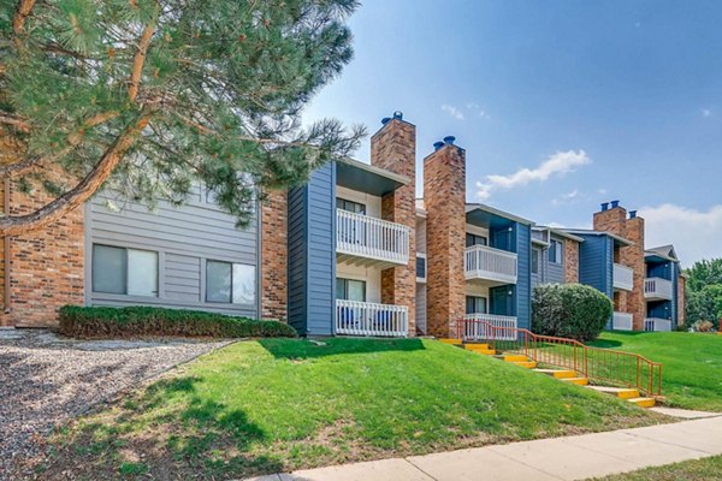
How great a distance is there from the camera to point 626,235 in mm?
24812

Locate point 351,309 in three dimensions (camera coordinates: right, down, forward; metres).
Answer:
(-0.26, 2.02, 11.99)

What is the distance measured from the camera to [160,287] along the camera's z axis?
10.1m

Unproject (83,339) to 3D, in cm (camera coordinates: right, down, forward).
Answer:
(-538, 193, 796)

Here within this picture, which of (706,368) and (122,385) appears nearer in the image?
(122,385)

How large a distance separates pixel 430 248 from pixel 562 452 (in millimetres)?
10635

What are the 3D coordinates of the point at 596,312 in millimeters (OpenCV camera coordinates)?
(9298, 2830, 16219)

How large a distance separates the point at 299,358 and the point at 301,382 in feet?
4.25

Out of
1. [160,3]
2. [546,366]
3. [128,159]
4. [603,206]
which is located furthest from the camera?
[603,206]

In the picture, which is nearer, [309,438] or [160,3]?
[160,3]

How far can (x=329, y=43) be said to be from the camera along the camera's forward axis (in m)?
5.45

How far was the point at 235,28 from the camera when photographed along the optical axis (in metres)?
4.09

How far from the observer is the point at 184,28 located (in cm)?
412

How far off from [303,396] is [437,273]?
1003 centimetres

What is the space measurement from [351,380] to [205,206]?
673cm

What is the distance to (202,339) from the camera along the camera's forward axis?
905cm

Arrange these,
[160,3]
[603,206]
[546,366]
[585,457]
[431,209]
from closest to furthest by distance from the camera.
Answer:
[160,3] < [585,457] < [546,366] < [431,209] < [603,206]

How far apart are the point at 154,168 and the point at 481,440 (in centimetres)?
684

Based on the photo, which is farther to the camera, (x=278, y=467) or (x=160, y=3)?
(x=278, y=467)

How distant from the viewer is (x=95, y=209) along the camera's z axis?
31.2 feet

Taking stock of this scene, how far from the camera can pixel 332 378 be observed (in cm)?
682

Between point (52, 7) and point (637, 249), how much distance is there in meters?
28.7

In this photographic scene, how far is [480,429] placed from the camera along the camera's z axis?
5957mm
